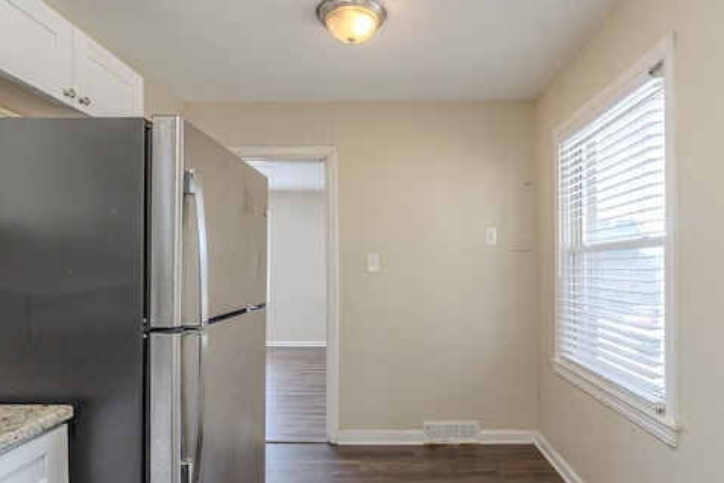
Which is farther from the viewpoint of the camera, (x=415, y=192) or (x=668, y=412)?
(x=415, y=192)

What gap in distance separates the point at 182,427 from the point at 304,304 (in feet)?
18.5

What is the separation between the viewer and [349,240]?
316 centimetres

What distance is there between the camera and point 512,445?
9.76 ft

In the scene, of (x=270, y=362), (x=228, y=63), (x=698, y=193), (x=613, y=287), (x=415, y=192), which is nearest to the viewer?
(x=698, y=193)

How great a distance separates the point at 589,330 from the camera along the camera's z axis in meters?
2.27

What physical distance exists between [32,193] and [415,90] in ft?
7.57

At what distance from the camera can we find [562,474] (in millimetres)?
2508

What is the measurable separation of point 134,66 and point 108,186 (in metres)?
1.81

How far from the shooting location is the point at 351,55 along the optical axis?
253 centimetres

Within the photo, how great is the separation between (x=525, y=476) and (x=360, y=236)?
1844mm

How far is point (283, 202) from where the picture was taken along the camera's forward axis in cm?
693

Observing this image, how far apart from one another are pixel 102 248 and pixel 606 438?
2.23 metres

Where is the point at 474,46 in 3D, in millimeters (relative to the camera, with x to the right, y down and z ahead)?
(605, -1036, 2396)

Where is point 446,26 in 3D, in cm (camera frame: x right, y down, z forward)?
(42, -105, 221)

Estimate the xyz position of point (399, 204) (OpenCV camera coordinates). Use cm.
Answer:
(28, -26, 315)

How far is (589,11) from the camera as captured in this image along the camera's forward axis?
2.05 metres

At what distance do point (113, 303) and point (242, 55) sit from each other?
1.79 meters

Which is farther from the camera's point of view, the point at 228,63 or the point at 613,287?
the point at 228,63

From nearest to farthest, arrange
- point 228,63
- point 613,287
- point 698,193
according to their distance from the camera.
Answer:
1. point 698,193
2. point 613,287
3. point 228,63

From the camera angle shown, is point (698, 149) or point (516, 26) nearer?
point (698, 149)

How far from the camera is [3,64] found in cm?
140

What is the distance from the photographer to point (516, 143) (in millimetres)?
3132
